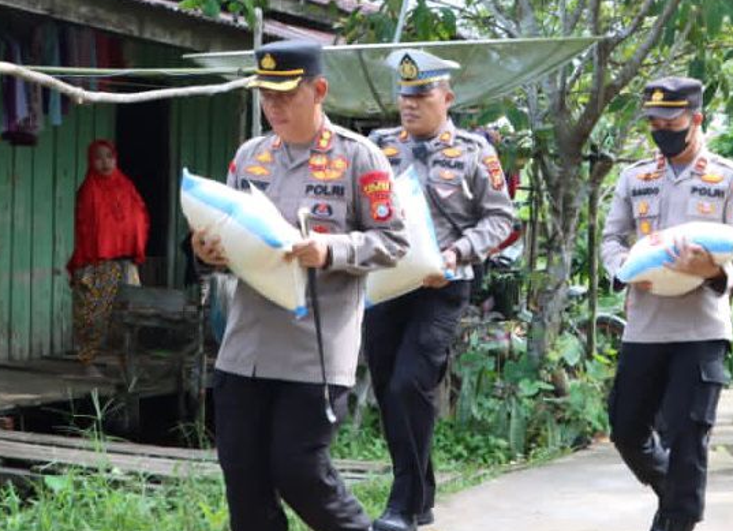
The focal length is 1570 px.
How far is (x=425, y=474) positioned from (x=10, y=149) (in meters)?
5.60

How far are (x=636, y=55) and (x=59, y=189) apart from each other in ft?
16.2

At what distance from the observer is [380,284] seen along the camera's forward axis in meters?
5.87

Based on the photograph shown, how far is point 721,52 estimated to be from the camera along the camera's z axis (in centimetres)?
889

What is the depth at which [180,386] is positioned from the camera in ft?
32.7

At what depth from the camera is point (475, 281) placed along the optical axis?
8.56m

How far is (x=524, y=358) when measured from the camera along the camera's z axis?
27.8ft

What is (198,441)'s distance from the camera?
9.38 m

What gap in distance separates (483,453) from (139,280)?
5.20 metres

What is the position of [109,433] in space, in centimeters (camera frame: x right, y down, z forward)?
(-160, 104, 985)

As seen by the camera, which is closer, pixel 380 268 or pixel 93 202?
pixel 380 268

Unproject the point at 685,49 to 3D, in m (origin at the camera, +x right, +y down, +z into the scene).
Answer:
(1.79, -1.21, 8.78)

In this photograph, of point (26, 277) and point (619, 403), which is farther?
point (26, 277)

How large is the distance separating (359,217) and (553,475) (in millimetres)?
3197

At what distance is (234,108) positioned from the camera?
43.7 feet

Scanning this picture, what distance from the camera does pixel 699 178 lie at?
570 centimetres

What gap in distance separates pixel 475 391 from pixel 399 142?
7.71 feet

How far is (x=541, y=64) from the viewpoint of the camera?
25.3 ft

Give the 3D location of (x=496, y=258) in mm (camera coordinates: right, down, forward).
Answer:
(685, -37, 8339)

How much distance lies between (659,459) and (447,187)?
132 cm

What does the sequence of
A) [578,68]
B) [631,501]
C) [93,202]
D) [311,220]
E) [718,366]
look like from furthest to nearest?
[93,202] → [578,68] → [631,501] → [718,366] → [311,220]

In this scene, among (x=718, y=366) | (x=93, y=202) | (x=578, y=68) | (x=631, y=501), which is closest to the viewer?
(x=718, y=366)

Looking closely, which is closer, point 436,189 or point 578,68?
point 436,189
